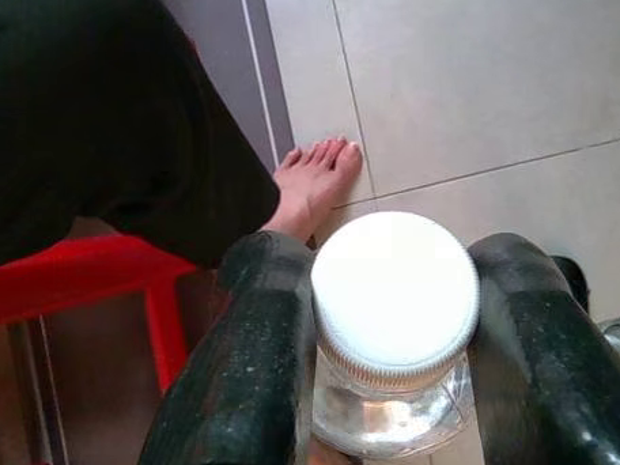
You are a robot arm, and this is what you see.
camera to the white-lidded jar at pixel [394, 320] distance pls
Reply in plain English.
I'd say 8.3 centimeters.
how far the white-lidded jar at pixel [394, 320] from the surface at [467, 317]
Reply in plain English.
Close to 1.1 centimeters.
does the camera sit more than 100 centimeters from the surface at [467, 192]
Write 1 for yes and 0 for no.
0
